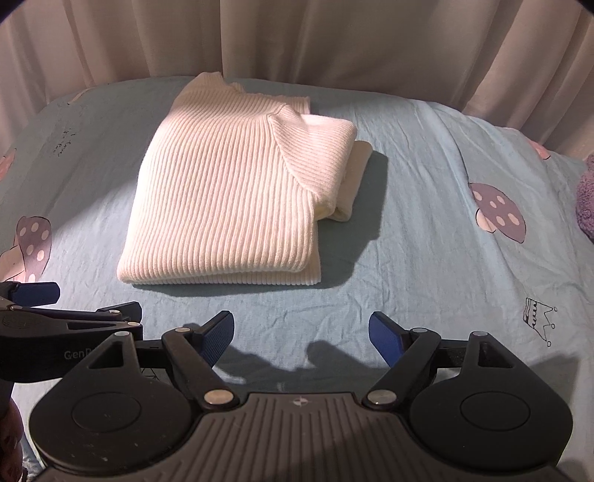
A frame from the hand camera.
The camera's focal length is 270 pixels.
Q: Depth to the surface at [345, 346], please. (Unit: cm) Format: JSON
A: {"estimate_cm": 20}
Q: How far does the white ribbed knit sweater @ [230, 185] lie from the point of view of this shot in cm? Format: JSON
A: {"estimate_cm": 22}
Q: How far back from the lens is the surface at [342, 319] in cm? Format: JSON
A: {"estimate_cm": 21}
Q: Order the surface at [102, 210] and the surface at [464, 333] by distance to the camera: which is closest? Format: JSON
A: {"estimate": "surface at [464, 333]"}
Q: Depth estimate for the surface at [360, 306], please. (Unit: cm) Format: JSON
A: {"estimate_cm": 22}
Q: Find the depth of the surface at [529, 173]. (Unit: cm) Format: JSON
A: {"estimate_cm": 29}
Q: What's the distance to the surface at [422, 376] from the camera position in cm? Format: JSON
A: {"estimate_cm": 7}
